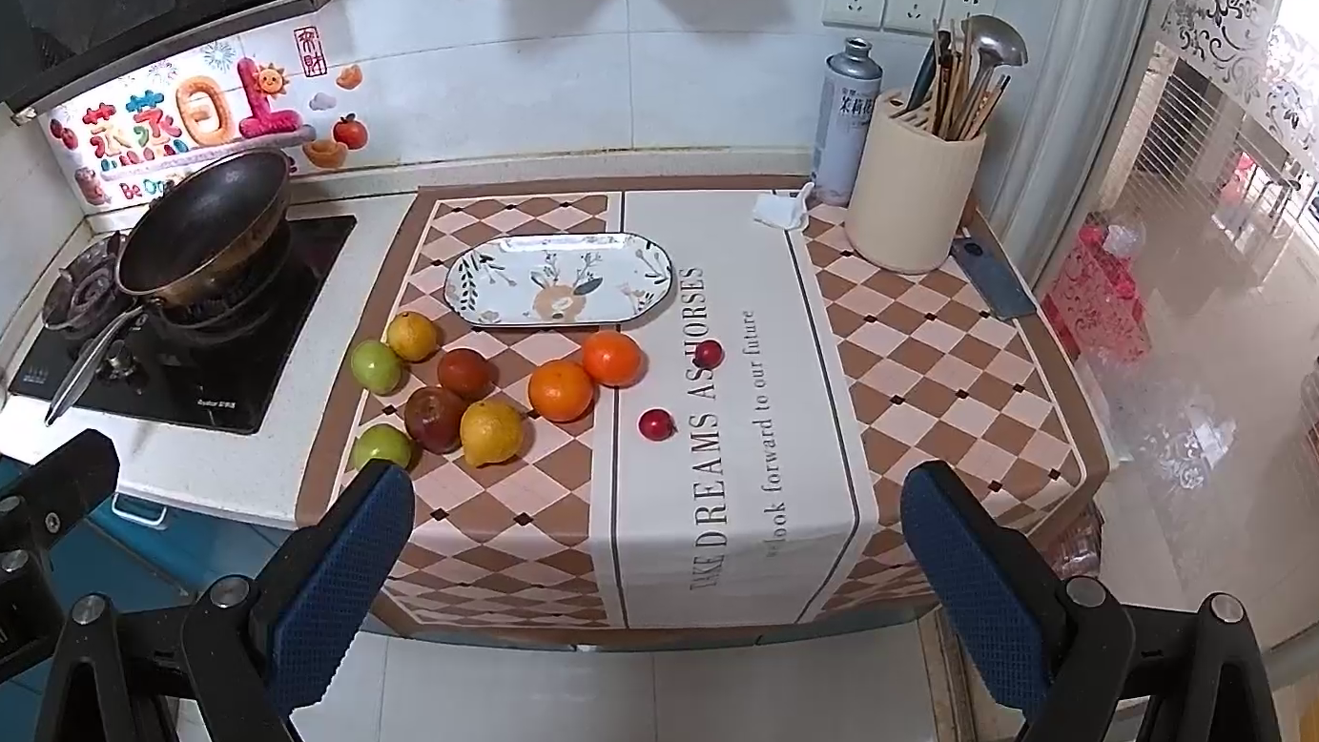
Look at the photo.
The distance from the camera to the checkered cloth at <943, 378> comes out to 608 mm.
At its longest, the plate measures roughly 279 mm.
Measured from the camera, the farther of the plate and the yellow lemon at <487, 429> is the plate.
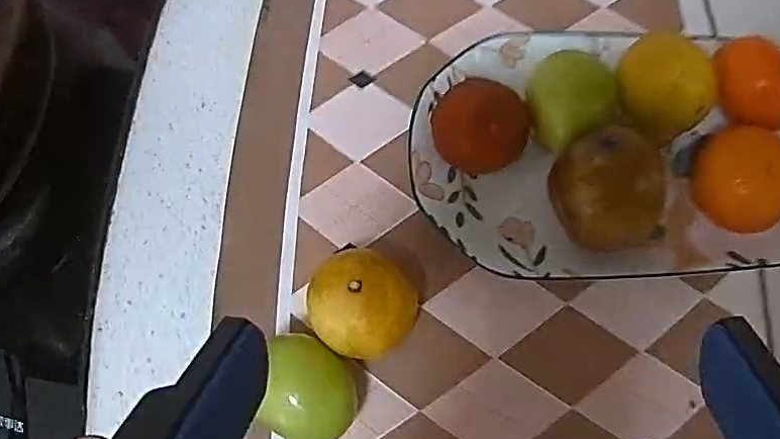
The distance from the camera to the plate comes out to 353 mm.
